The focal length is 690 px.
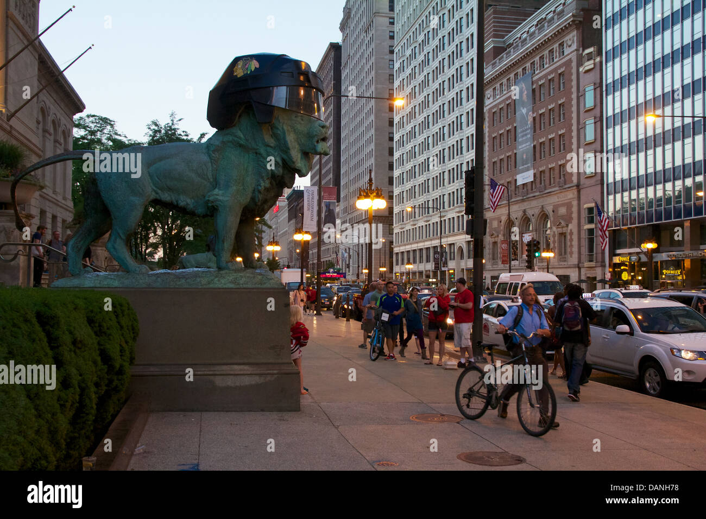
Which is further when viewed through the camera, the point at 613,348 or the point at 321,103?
the point at 613,348

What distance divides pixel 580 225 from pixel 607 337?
51.4 m

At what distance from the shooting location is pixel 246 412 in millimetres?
8961

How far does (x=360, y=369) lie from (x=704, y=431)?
23.2 feet

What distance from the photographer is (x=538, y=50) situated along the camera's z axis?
69.7m

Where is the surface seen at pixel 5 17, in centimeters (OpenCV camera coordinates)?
(-1522, -1059, 3019)

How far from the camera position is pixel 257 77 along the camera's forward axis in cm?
983

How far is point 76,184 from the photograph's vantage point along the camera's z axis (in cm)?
5909

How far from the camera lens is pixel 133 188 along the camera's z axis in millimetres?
9594

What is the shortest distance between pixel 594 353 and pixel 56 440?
12.4 metres

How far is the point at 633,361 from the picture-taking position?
13.1 meters

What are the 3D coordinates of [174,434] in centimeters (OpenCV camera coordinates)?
(-194, 191, 751)

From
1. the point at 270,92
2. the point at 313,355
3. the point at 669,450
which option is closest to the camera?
the point at 669,450

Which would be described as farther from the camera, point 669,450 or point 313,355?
point 313,355

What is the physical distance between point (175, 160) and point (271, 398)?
364cm

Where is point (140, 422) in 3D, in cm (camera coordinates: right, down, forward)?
(-237, 182, 771)

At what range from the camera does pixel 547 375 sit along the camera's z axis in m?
8.71

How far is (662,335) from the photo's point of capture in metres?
12.7

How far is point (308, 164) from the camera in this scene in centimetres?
1039

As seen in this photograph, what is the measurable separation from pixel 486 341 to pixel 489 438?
461 inches

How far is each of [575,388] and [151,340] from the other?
6.71 m
